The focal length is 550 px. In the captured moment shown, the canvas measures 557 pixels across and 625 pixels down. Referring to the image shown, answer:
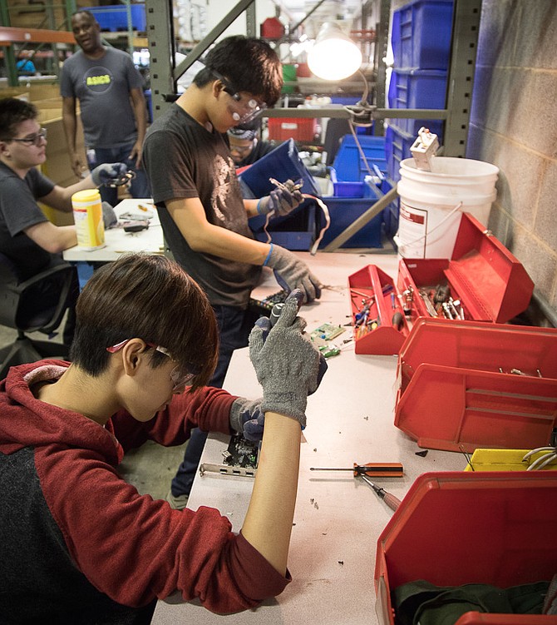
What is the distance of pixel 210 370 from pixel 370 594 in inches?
16.3

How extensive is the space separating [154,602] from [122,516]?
0.44 m

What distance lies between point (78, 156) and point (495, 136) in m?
3.28

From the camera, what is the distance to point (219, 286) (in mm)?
1678

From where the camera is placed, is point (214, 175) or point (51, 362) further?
point (214, 175)

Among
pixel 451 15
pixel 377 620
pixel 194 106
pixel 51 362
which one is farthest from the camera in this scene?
pixel 451 15

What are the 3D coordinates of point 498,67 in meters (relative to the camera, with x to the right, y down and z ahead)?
(0.73, -0.81, 1.83)

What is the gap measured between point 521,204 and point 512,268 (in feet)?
1.32

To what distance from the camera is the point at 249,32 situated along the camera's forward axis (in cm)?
265

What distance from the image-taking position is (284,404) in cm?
85

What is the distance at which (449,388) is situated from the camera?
3.41 ft

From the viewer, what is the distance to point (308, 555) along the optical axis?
0.84 m

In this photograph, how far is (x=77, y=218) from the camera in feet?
7.15

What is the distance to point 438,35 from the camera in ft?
7.30

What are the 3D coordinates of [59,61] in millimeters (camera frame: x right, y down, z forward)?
(-2673, -3064, 6711)

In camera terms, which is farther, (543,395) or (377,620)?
(543,395)

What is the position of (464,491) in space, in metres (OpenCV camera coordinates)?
(0.25, 0.24, 0.73)

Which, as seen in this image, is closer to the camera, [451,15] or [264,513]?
[264,513]

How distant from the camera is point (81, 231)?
2193mm

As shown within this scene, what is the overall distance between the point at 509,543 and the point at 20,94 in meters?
4.74

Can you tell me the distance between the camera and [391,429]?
1135 millimetres

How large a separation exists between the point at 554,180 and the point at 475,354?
0.56 m

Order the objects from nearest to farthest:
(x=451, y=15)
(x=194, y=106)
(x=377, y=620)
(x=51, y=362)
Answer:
(x=377, y=620) < (x=51, y=362) < (x=194, y=106) < (x=451, y=15)
